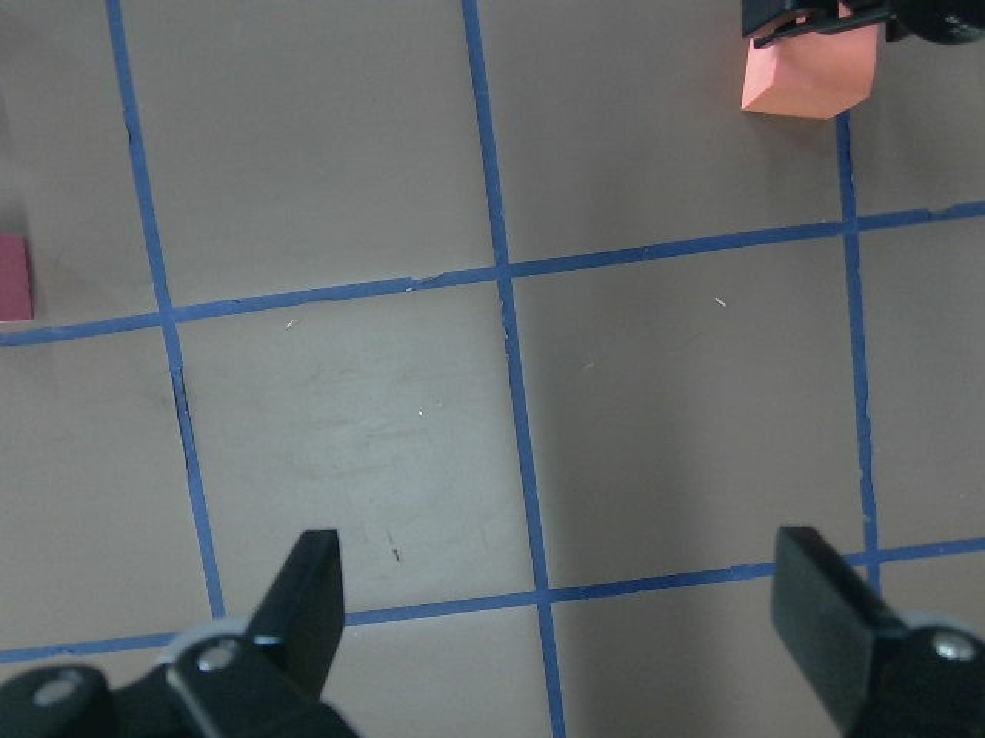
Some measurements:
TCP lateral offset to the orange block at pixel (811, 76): Right: 0.16 metres
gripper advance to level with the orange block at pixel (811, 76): 0.30 metres
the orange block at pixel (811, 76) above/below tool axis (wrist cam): Up: 0.15 metres
